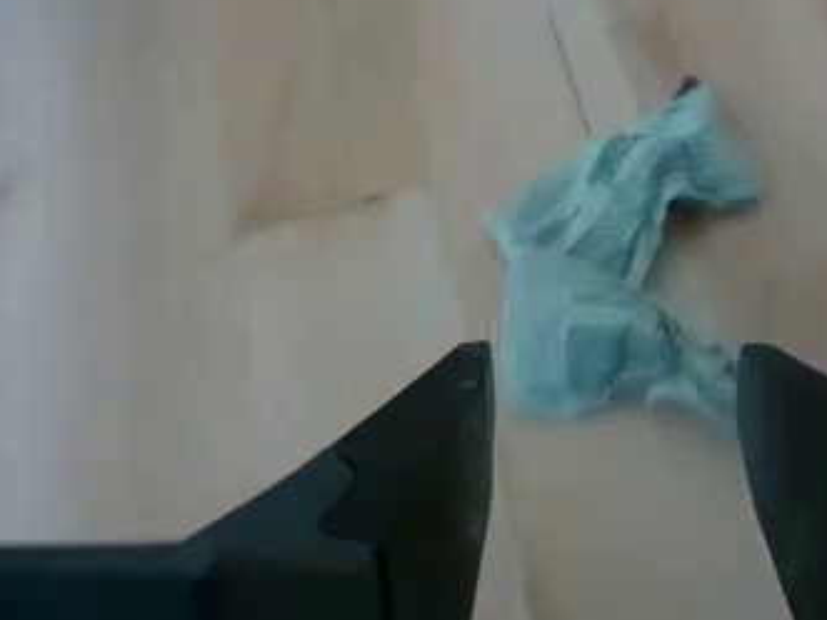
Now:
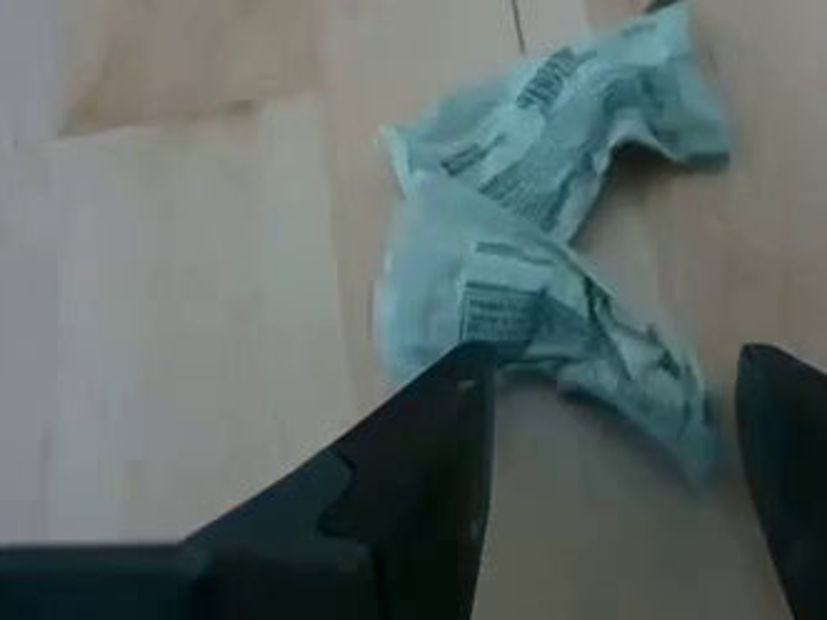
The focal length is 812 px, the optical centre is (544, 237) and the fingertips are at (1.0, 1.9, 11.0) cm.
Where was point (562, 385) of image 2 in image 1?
[650, 400]
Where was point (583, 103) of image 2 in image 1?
[638, 173]
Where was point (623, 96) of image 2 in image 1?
[669, 163]
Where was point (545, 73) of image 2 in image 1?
[607, 153]
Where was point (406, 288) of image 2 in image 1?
[520, 337]
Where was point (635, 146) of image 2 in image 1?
[684, 200]
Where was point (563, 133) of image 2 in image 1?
[626, 198]
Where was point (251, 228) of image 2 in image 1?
[391, 296]
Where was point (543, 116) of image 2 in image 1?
[609, 187]
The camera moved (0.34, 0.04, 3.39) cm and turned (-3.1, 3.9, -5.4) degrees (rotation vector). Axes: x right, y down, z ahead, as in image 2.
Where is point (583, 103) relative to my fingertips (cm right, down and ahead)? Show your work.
Same point in image 1: (638, 173)
Lens distortion: small
With the camera's turn undone = (638, 173) rotated by (3.1, -3.9, 5.4) degrees = (590, 136)
Parallax in y = 136 - 103 = 33 px
Pixels from centre = 136 - 237 = -101 px
Depth = (focal length * move down - pixels from centre * move ahead) / parallax = (812 * 0.04 - (-101) * 3.39) / 33 = (32.48 - (-342.39)) / 33 = 374.87 / 33 = 11.4 cm
Right of the camera = (x - centre x) * depth / focal length = (583 - 544) * 11.4 / 812 = 0.5 cm
Down from the camera = (y - centre y) * depth / focal length = (103 - 237) * 11.4 / 812 = -1.9 cm
Offset = (right, down, depth) - fingertips = (0.5, -1.9, 11.4) - (1.0, 1.9, 11.0) = (-0.5, -3.8, 0.4) cm
Between the fingers? no
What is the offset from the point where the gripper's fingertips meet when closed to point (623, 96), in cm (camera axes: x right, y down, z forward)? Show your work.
Same point in image 1: (669, 163)
Lens distortion: small
With the camera's turn undone = (669, 163) rotated by (3.1, -3.9, 5.4) degrees = (622, 129)
Parallax in y = 129 - 96 = 33 px
Pixels from centre = 129 - 237 = -108 px
Depth = (focal length * move down - pixels from centre * move ahead) / parallax = (812 * 0.04 - (-108) * 3.39) / 33 = (32.48 - (-366.12)) / 33 = 398.6 / 33 = 12.1 cm
Right of the camera = (x - centre x) * depth / focal length = (623 - 544) * 12.1 / 812 = 1.2 cm
Down from the camera = (y - centre y) * depth / focal length = (96 - 237) * 12.1 / 812 = -2.1 cm
Offset = (right, down, depth) - fingertips = (1.2, -2.1, 12.1) - (1.0, 1.9, 11.0) = (0.2, -4.0, 1.1) cm
Between the fingers? no
